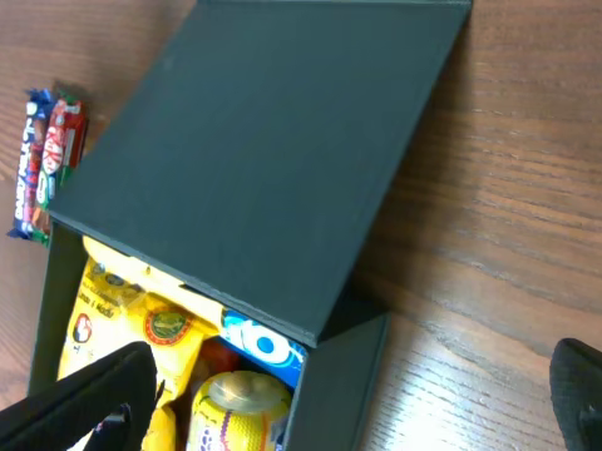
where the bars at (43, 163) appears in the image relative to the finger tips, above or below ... above
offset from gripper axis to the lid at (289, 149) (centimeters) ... 3 left, 2 up
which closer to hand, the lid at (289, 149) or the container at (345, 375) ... container
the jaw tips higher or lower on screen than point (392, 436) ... higher
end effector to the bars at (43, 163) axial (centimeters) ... 27
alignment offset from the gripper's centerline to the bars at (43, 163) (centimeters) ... 27 left, 3 down
